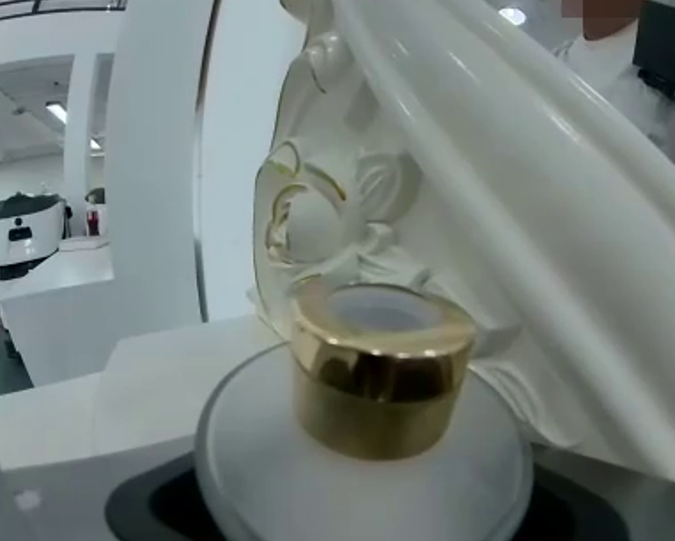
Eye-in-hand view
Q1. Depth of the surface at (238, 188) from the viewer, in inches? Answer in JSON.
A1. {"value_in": 25.4}

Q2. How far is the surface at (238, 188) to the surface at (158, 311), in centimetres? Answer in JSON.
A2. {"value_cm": 47.1}

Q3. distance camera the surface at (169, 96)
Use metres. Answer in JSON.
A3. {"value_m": 0.673}

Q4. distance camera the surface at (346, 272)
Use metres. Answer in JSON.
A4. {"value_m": 0.129}

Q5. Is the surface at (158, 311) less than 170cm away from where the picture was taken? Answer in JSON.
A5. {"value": true}

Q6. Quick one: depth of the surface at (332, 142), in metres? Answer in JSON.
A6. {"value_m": 0.139}

